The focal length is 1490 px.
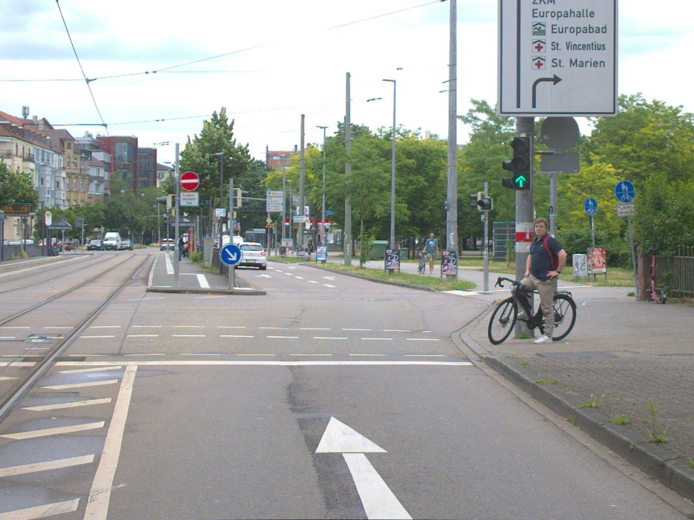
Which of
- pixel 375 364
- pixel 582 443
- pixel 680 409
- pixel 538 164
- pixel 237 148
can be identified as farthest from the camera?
pixel 538 164

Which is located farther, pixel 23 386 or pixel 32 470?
pixel 23 386

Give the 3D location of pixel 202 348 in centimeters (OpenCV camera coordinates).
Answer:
(-187, 113, 1918)

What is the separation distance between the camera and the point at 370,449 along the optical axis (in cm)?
1029

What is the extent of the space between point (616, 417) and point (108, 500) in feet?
15.0

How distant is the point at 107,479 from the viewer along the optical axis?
9.02 m

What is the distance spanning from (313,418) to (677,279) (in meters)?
22.6

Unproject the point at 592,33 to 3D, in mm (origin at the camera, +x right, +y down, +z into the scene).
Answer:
(3686, -3377, 22328)

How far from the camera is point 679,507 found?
8394 millimetres

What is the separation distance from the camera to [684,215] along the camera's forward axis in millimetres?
32406

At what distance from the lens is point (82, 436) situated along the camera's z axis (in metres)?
10.8

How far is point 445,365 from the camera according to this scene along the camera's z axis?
16890mm

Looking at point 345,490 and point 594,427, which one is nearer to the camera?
point 345,490

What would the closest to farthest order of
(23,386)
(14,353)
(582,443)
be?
(582,443), (23,386), (14,353)

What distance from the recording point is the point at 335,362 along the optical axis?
1726 centimetres

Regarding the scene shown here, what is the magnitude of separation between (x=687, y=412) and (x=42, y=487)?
17.2ft

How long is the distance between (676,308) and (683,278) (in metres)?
4.01

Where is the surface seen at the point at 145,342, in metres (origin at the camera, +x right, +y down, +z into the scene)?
(-2.72, 1.10, 19.95)

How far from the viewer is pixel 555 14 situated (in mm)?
22309

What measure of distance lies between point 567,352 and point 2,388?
293 inches

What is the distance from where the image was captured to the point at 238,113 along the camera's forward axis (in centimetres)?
6000

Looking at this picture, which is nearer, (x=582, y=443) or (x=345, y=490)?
(x=345, y=490)

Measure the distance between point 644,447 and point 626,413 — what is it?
1547 millimetres
